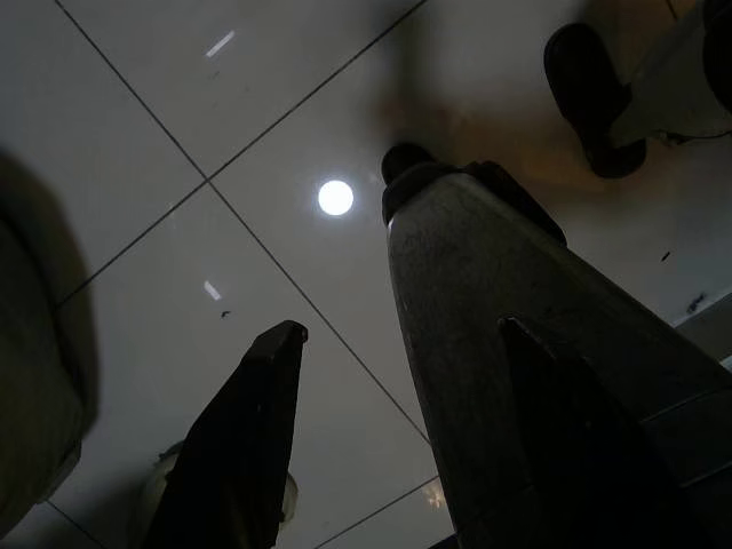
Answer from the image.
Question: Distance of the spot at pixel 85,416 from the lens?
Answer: The spot at pixel 85,416 has a depth from the camera of 71.5 centimetres.

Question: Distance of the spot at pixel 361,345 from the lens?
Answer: The spot at pixel 361,345 has a depth from the camera of 69.1 centimetres.

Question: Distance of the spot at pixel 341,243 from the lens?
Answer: The spot at pixel 341,243 has a depth from the camera of 63.2 centimetres.

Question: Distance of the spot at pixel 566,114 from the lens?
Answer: The spot at pixel 566,114 has a depth from the camera of 56.8 centimetres.

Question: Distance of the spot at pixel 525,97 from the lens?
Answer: The spot at pixel 525,97 has a depth from the camera of 57.6 centimetres.

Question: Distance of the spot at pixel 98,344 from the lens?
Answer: The spot at pixel 98,344 has a depth from the camera of 67.4 centimetres.

